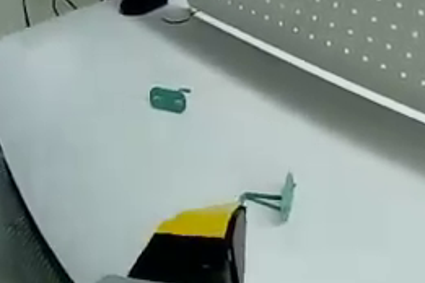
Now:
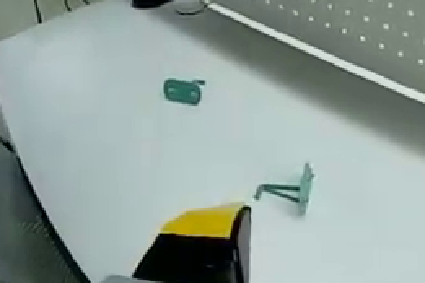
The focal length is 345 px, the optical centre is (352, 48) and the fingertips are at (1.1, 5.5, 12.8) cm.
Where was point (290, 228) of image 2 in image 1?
[275, 235]
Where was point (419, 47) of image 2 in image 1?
[401, 61]
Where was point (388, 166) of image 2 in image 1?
[370, 177]
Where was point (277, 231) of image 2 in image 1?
[263, 237]
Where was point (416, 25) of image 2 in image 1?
[399, 38]
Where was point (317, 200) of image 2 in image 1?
[300, 209]
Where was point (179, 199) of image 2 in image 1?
[164, 203]
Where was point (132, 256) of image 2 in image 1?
[117, 259]
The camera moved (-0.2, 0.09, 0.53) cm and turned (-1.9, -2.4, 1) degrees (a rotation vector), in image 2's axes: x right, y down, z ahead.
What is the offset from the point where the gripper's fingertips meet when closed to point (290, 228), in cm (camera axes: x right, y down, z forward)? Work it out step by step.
Same point in image 1: (275, 235)
Lens distortion: too large to triangulate
Estimated depth: about 23.1 cm
Right of the camera: about -4.7 cm
Down from the camera: about 13.6 cm
Offset = (right, down, depth) - fingertips = (-4.7, 13.6, 23.1) - (1.1, 5.5, 12.8) = (-5.8, 8.1, 10.3) cm
Is that point where the fingertips would close? no
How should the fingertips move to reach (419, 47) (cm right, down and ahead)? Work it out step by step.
Same point in image 1: (401, 61)
Lens distortion: small
Without the rotation = (401, 61) rotated by (1.9, 2.4, -1) degrees = (416, 49)
Disparity in x = 416 - 419 = -3 px, too small to triangulate
Estimated depth: about 38.3 cm
Right of the camera = (x - centre x) * depth / focal length = (419 - 352) * 38.3 / 345 = 7.4 cm
Down from the camera = (y - centre y) * depth / focal length = (47 - 48) * 38.3 / 345 = -0.1 cm
Offset = (right, down, depth) - fingertips = (7.4, -0.1, 38.3) - (1.1, 5.5, 12.8) = (6.3, -5.6, 25.5) cm
Is that point where the fingertips would close? no
